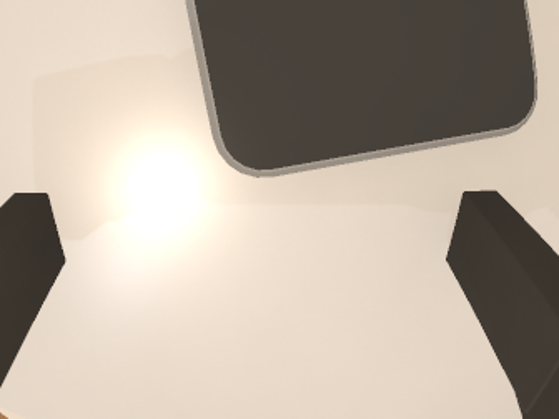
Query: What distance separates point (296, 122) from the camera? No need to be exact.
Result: It's roughly 9 cm from the lens.
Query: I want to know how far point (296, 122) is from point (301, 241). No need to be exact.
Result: Roughly 3 cm in a straight line.
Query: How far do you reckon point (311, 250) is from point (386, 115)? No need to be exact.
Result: That's roughly 4 cm.
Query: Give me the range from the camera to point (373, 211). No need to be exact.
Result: I'd say 10 cm.
